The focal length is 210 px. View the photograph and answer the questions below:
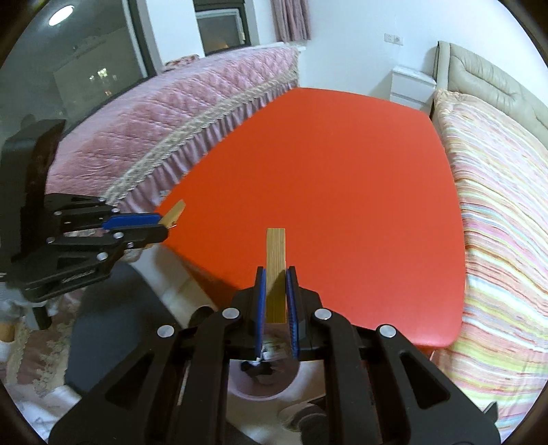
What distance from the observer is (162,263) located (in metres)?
0.595

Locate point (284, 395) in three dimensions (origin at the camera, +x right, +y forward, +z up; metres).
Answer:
(0.034, 0.486, -0.534)

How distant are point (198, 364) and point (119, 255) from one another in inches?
4.84

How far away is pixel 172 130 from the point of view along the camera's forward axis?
42.7 cm

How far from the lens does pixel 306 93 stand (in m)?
0.646

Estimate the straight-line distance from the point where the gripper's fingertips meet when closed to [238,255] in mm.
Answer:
150

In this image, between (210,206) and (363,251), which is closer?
(363,251)

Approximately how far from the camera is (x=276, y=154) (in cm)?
40.4

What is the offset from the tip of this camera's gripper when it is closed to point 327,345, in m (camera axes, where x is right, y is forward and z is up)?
(0.017, -0.067, -0.006)

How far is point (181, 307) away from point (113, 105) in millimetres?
799

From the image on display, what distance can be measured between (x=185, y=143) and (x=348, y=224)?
434 mm

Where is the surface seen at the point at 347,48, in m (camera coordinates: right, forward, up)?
(0.680, 1.352, 1.593)

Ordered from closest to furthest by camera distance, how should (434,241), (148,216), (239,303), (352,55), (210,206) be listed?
(239,303), (148,216), (434,241), (210,206), (352,55)

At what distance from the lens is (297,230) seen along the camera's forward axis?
28.6cm

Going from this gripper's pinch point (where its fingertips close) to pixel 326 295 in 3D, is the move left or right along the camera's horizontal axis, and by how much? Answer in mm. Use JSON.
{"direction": "right", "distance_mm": 59}

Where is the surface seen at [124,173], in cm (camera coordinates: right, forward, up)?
(-32.3, 36.7, 10.6)

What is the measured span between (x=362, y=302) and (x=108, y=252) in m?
0.251

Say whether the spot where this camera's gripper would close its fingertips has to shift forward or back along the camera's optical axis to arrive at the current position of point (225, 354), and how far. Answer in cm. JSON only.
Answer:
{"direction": "back", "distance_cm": 7.3}

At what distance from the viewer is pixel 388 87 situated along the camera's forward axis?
142.5cm

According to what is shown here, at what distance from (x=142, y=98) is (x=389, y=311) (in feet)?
2.006

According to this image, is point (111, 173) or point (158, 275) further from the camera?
point (158, 275)

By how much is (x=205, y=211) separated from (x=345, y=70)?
203.6cm

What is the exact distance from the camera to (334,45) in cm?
139.6

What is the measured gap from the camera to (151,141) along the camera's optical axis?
39.3cm

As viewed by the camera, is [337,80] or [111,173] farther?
[337,80]

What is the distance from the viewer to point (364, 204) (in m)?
0.302

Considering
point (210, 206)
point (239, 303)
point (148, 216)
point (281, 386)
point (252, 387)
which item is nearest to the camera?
point (239, 303)
